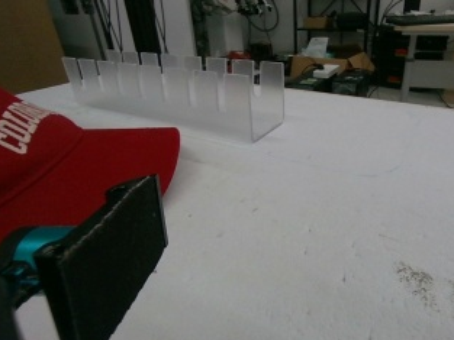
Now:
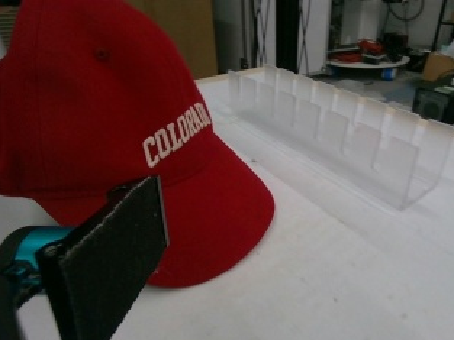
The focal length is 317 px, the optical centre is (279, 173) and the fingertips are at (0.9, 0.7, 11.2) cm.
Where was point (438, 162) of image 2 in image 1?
[279, 105]
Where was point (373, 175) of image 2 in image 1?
[223, 122]
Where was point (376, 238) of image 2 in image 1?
[230, 165]
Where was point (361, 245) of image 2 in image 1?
[216, 172]
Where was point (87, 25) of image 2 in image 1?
out of view
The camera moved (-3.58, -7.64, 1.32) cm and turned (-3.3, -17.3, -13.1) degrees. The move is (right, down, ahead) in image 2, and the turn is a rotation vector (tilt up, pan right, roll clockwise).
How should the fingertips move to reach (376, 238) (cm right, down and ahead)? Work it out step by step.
Match in image 1: (230, 165)
Lens distortion: small
Corrected for the turn = (230, 165) rotated by (3.3, 17.3, 13.1) degrees = (331, 147)
Disparity in y = 147 - 238 = -91 px
Pixels from centre = 147 - 173 = -26 px
Depth = (focal length · move down - pixels from centre · move ahead) / disparity = (317 · (-7.64) - (-26) · 1.32) / (-91) = (-2421.88 - (-34.32)) / (-91) = -2387.56 / (-91) = 26.2 cm
Right of the camera = (x - centre x) · depth / focal length = (376 - 279) · 26.2 / 317 = 8.0 cm
Down from the camera = (y - centre y) · depth / focal length = (238 - 173) · 26.2 / 317 = 5.4 cm
From the fingertips = (right, down, depth) - fingertips = (8.0, 5.4, 26.2) - (0.9, 0.7, 11.2) = (7.1, 4.7, 15.0) cm
Would closing now pinch that exact spot? no
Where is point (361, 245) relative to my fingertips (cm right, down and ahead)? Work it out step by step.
Match in image 1: (216, 172)
Lens distortion: small
Corrected for the turn = (216, 172) rotated by (3.3, 17.3, 13.1) degrees = (316, 151)
Disparity in y = 151 - 245 = -94 px
Pixels from centre = 151 - 173 = -22 px
Depth = (focal length · move down - pixels from centre · move ahead) / disparity = (317 · (-7.64) - (-22) · 1.32) / (-94) = (-2421.88 - (-29.04)) / (-94) = -2392.84 / (-94) = 25.5 cm
Right of the camera = (x - centre x) · depth / focal length = (361 - 279) · 25.5 / 317 = 6.6 cm
Down from the camera = (y - centre y) · depth / focal length = (245 - 173) · 25.5 / 317 = 5.8 cm
From the fingertips = (right, down, depth) - fingertips = (6.6, 5.8, 25.5) - (0.9, 0.7, 11.2) = (5.7, 5.1, 14.3) cm
Would closing now pinch that exact spot? no
